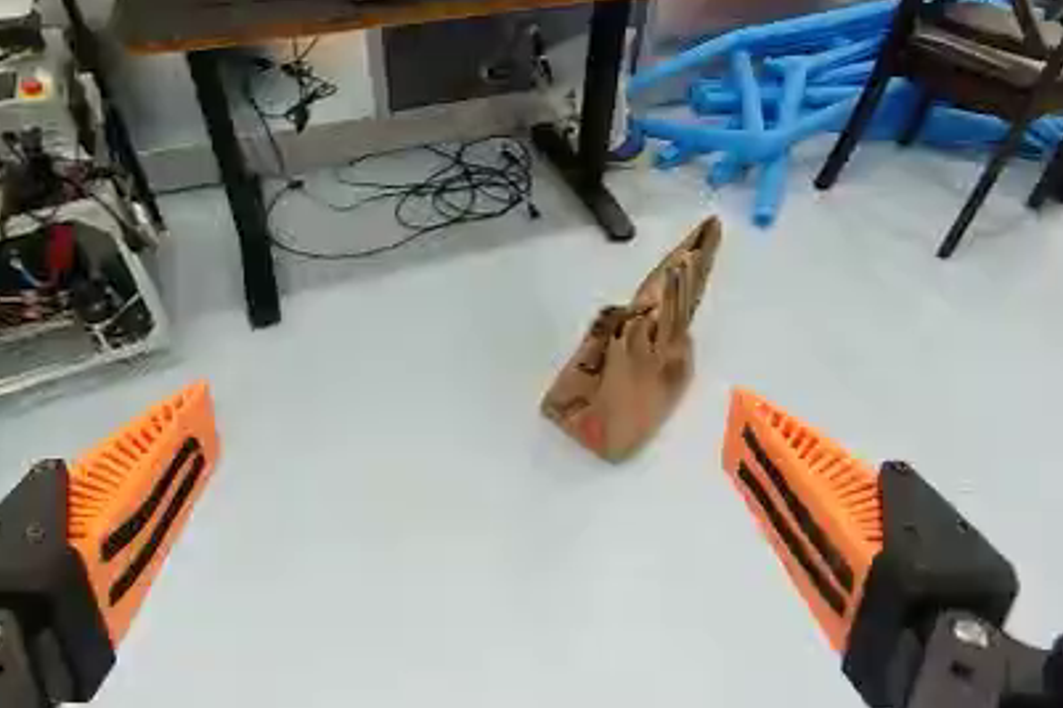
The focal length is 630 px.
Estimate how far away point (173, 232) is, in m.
1.633
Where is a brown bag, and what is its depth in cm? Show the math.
Pixel: (621, 380)
Edges: (582, 441), (720, 230)
Span in the image = √((720 - 582)² + (441 - 230)²) = 252 px
Real span ≈ 44.9 cm
Depth = focal length · real span / span in the image = 630 · 44.9 / 252 = 112.2 cm
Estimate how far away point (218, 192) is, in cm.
177.6
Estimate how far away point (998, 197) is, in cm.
175.5
